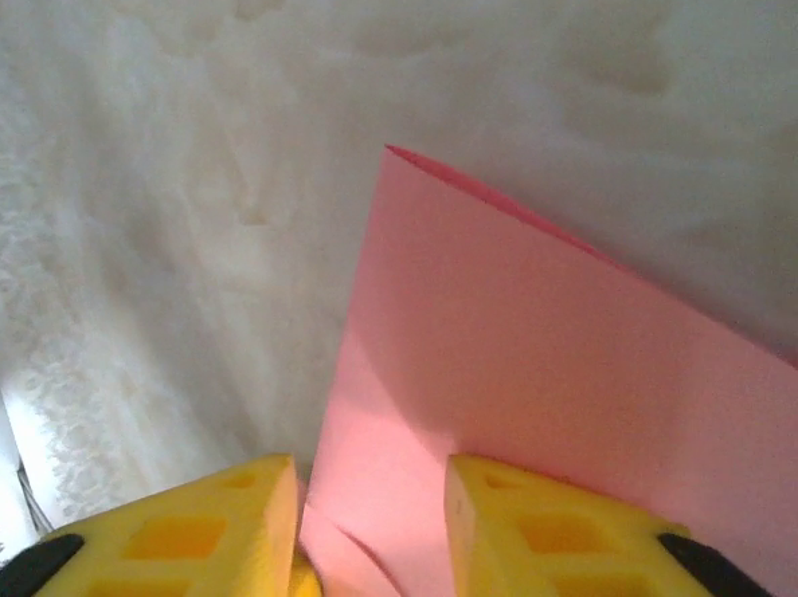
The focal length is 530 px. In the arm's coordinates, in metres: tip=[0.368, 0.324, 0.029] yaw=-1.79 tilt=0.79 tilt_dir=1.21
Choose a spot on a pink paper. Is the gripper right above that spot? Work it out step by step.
Pink paper: pixel (500, 342)
Spot straight below the gripper: (414, 450)
Offset right in the image ≈ 0.016 m
Offset up in the image ≈ 0.029 m
Image right, in the arm's axes = (cos(yaw), sin(yaw)) = (cos(-1.79), sin(-1.79)) = (-0.217, -0.976)
Image up, in the arm's axes = (-sin(yaw), cos(yaw)) = (0.976, -0.217)
Move = offset right × image right + offset up × image up = 0.016 × (-0.217, -0.976) + 0.029 × (0.976, -0.217) = (0.025, -0.022) m
New position = tip + move = (0.368, 0.324) + (0.025, -0.022) = (0.393, 0.302) m
Length of the move = √(0.025² + (-0.022)²) = 0.033 m
Lined up (within 0.02 m)? 0.033 ≥ 0.02, so no
